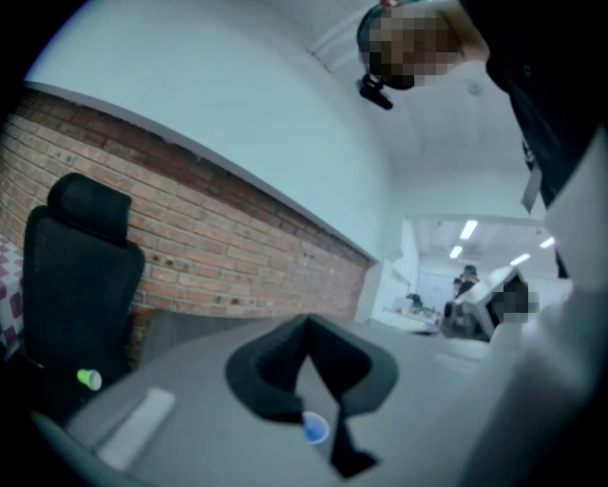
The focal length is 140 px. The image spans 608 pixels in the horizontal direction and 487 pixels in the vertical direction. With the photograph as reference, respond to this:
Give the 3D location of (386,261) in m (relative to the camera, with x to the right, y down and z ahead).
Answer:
(0.973, 0.203, 1.561)

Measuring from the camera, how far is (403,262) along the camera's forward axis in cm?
251.7

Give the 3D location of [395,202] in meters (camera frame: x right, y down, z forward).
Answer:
(1.191, -0.543, 1.647)

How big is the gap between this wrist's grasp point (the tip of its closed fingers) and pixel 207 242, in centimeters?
60.6

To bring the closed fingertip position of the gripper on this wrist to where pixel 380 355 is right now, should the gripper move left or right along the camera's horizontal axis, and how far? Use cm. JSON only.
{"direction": "right", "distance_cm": 2.7}

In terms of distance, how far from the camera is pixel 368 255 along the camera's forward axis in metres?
1.384

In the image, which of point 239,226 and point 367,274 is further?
point 367,274

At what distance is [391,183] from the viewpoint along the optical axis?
1.736m

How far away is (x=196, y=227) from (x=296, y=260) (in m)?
0.571

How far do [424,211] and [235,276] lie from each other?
6.471 feet

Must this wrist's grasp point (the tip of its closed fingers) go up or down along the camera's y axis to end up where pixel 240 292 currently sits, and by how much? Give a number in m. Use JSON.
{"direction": "down", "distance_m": 0.186}

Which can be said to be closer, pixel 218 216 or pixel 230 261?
pixel 218 216

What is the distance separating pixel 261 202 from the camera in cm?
69.8

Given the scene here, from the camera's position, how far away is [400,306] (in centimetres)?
204.6

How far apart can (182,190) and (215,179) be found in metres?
0.144

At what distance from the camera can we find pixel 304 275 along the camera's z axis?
0.939m

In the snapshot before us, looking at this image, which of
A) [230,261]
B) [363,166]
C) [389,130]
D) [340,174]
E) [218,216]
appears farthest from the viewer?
[389,130]

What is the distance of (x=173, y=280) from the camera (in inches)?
17.90

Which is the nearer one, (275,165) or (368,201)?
(275,165)

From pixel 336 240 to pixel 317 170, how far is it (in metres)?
0.572

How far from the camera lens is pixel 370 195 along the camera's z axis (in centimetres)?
125.3

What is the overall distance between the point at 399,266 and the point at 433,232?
7.689 feet

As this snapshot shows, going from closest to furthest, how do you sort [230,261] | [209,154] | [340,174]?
[209,154]
[230,261]
[340,174]

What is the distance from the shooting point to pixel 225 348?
1.289 ft

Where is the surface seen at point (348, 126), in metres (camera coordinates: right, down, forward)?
(0.364, -0.961, 0.963)

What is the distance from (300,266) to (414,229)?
13.248 ft

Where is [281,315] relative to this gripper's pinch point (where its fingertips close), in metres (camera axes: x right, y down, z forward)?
(-0.145, 0.389, 0.723)
